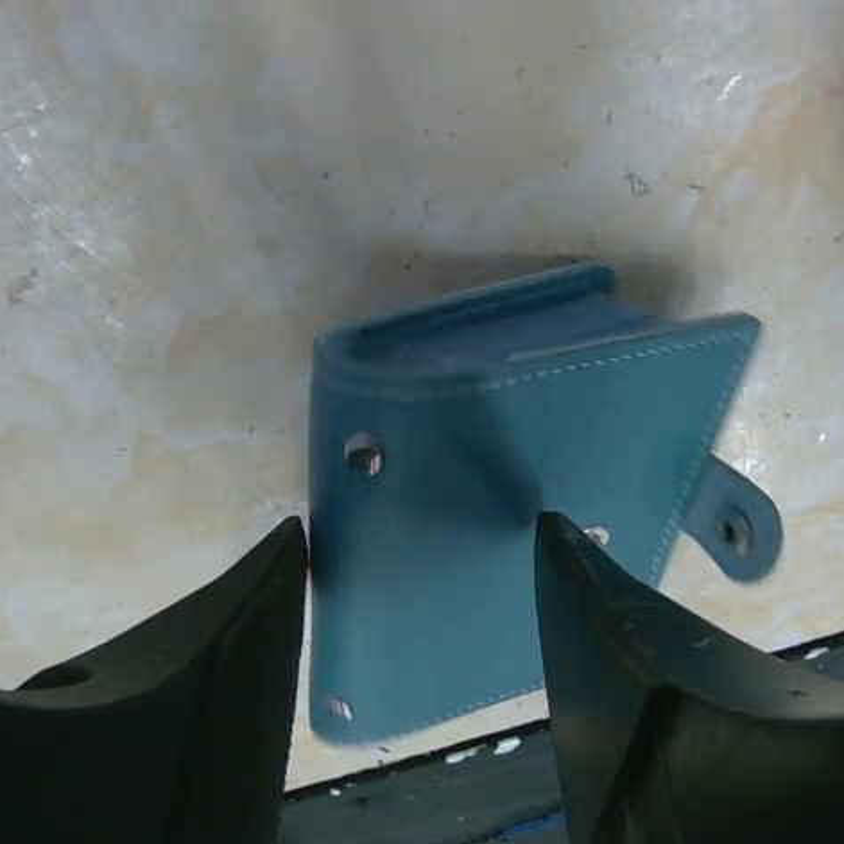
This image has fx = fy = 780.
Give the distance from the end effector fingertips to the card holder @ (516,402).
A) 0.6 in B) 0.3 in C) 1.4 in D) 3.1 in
C) 1.4 in
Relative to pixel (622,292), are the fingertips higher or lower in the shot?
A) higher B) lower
B) lower
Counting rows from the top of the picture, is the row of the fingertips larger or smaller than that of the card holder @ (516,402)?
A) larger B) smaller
A) larger
